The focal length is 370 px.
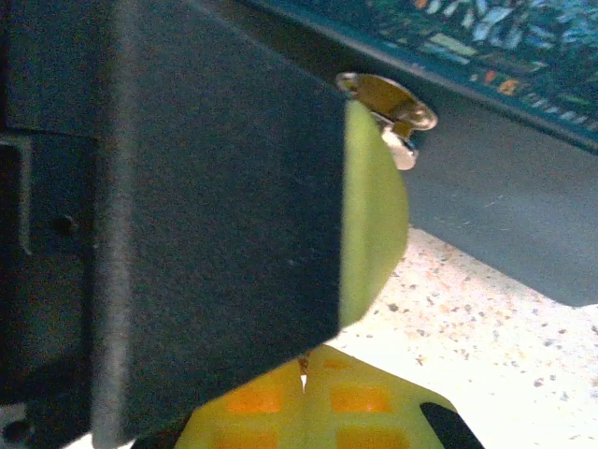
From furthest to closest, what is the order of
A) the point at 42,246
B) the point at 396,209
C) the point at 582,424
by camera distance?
the point at 582,424, the point at 396,209, the point at 42,246

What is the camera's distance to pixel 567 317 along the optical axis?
0.14 m

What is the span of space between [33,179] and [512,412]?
0.571 feet

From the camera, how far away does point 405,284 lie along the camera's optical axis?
0.16m

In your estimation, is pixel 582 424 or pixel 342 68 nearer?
pixel 342 68

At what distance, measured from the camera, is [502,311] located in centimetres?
15.0

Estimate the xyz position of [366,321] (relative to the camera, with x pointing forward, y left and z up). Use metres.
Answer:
(0.160, -0.029, -0.041)

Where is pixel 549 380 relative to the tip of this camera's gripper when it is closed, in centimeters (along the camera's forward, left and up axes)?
(5.1, -9.8, -2.6)

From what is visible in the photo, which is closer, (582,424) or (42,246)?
(42,246)

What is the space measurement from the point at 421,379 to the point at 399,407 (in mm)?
102

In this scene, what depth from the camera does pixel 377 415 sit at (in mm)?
60

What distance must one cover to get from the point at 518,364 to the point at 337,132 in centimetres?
14.3

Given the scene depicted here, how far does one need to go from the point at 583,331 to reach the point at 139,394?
16.7cm

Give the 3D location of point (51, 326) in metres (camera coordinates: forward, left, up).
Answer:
(0.046, 0.032, -0.013)

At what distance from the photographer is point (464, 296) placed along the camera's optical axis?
0.15m

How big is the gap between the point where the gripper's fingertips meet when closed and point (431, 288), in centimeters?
8.4

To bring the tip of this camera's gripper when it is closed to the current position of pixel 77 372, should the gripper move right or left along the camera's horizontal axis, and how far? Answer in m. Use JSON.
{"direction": "left", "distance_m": 0.030}

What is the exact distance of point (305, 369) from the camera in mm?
77

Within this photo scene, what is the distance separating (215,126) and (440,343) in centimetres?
14.2

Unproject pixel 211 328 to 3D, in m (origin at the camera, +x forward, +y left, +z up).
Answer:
(0.046, 0.011, -0.013)

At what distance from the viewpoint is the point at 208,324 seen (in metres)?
0.04

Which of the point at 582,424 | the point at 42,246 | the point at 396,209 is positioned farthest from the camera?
the point at 582,424

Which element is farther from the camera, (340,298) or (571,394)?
(571,394)

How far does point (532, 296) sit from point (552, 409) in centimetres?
4.4

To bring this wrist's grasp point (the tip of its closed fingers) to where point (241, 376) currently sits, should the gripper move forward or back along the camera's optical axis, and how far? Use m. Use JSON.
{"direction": "back", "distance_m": 0.044}

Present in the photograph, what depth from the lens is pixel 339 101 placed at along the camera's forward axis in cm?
5.3

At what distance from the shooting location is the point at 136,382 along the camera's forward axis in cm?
4.2
